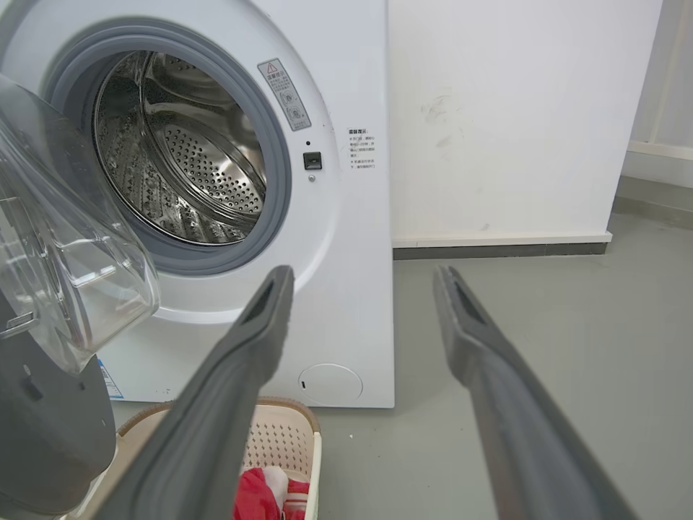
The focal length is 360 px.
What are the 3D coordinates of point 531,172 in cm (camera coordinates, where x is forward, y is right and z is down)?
(98.7, 52.3, -24.7)

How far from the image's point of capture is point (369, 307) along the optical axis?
54.2cm

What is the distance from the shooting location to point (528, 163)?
3.205ft

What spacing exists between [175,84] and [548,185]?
0.997 metres

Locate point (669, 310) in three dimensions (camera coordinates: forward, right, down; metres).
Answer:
(0.847, 0.810, 0.126)

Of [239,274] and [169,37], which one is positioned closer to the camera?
[169,37]

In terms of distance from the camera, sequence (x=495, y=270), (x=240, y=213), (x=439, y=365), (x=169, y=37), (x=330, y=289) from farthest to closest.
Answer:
(x=495, y=270) > (x=240, y=213) > (x=439, y=365) > (x=330, y=289) > (x=169, y=37)

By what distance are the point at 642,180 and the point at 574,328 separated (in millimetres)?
946

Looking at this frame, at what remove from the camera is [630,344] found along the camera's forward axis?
766 mm

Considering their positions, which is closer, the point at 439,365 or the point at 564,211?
the point at 439,365

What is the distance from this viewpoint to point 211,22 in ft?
1.289

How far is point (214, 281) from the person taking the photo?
56.6 cm

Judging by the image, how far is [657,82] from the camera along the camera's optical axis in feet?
3.786

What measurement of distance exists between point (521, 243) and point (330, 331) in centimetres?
77.4

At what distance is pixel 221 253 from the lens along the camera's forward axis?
567mm

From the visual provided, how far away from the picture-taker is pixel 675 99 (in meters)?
1.175

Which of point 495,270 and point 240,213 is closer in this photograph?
point 240,213

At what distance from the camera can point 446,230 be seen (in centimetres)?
109.5

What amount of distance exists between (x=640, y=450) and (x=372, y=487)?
0.453 meters

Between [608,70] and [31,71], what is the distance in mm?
1158

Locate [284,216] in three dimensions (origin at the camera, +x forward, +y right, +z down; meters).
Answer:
(0.505, -0.088, -0.062)

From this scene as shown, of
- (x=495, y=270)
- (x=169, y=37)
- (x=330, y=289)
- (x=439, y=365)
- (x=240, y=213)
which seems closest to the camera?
(x=169, y=37)

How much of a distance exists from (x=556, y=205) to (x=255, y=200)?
85.5 centimetres
